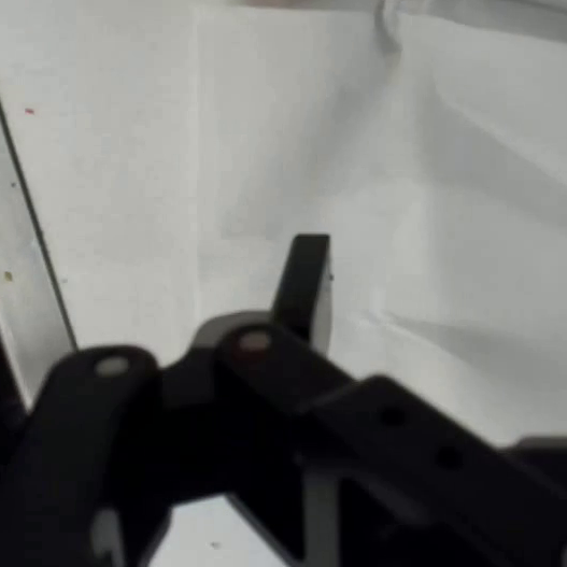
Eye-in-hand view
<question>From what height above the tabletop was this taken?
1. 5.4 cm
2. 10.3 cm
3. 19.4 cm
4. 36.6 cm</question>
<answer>3</answer>
